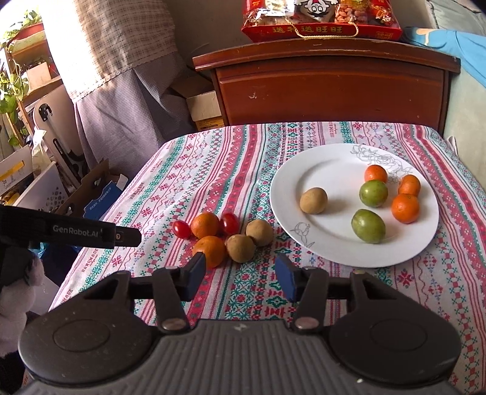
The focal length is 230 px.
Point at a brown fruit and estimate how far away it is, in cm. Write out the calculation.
Pixel: (313, 200)
Opposite edges: (313, 187), (313, 214)
Apparent size = 214 - 187 = 27 px
True size: about 2.7 cm
Distance = focal length * true size / apparent size = 230 * 2.7 / 27 = 23.0 cm
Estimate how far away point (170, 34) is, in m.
0.51
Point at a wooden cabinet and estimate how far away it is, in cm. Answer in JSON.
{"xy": [330, 88], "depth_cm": 33.1}
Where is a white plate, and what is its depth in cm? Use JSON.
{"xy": [334, 170], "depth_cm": 28.2}
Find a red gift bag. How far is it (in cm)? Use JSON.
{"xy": [321, 21], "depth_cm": 38.3}
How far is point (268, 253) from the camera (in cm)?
21.7
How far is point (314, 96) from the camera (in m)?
0.35
